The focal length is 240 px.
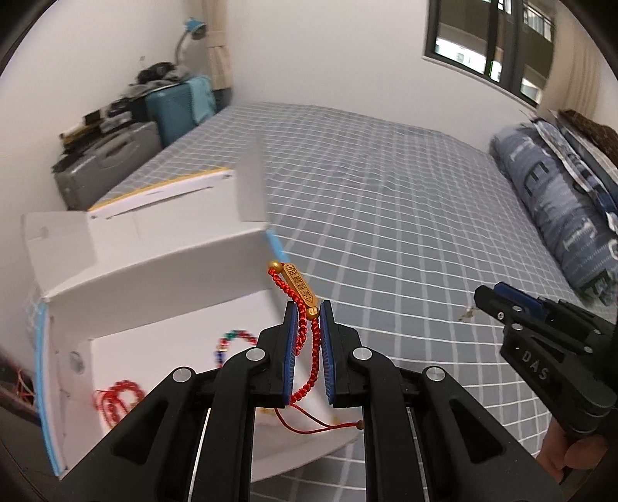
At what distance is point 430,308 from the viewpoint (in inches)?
13.35

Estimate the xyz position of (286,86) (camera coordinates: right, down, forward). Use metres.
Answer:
(-0.104, -0.831, 0.969)

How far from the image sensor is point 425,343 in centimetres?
29.5

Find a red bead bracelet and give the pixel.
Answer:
[116,402]

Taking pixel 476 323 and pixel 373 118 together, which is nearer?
pixel 476 323

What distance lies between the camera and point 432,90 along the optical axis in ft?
2.610

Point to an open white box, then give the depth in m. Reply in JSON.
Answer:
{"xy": [162, 270], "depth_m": 0.233}

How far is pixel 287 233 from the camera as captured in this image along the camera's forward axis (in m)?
0.446

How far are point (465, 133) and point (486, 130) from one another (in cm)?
13.3

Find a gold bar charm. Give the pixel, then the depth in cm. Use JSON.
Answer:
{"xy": [298, 287], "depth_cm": 12.6}

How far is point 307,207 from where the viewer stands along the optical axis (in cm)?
51.5

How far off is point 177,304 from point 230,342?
8.9 cm

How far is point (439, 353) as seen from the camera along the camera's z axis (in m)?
0.284

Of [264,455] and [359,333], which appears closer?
[264,455]

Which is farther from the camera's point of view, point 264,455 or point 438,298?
point 438,298

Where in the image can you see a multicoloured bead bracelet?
(232,340)

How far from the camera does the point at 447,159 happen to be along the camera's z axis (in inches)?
31.24

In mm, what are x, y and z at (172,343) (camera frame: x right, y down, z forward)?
(-184, 123, 269)

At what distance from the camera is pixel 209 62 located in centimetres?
79.6

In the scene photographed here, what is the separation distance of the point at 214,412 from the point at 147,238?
1.506 ft

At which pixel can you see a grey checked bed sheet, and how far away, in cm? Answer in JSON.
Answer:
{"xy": [386, 216], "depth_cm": 52.0}

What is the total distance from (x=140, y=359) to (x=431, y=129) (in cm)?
131.4
